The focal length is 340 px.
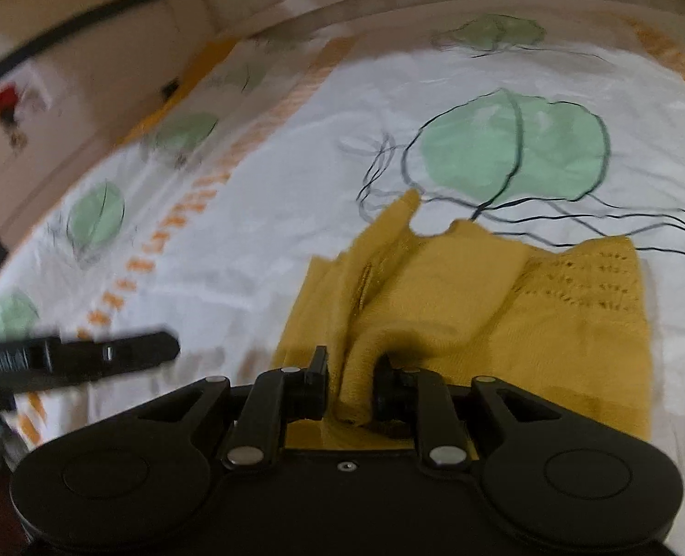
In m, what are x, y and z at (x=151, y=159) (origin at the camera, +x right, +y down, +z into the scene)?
(-0.389, -0.241, 0.591)

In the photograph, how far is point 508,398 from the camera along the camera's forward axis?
78 mm

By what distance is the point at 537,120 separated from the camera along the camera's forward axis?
0.32m

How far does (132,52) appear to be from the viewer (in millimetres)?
744

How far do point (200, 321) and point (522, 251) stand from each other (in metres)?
0.25

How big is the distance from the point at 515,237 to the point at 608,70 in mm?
470

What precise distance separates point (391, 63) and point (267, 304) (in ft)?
1.98

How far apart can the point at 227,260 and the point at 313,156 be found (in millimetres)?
192

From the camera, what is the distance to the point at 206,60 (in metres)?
0.88

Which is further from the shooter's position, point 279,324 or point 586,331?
point 279,324

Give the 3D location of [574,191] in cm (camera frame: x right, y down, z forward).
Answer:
(19.4, -7.2, 23.3)

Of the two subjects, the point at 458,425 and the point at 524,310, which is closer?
the point at 458,425

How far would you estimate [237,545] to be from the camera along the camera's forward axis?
1.43 inches

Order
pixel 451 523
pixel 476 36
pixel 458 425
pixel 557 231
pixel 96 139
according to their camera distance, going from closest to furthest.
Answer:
pixel 451 523
pixel 458 425
pixel 557 231
pixel 476 36
pixel 96 139

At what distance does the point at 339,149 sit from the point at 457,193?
19.8cm

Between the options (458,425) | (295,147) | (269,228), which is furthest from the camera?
(295,147)

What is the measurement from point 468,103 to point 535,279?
1.174 ft

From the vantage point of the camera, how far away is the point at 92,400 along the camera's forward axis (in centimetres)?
25.7

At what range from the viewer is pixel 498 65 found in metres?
0.47

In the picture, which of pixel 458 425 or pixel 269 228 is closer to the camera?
pixel 458 425

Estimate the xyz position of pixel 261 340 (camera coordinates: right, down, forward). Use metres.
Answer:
(-0.060, 0.046, 0.245)

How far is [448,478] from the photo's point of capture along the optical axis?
0.167 ft

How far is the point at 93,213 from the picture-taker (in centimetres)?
49.4
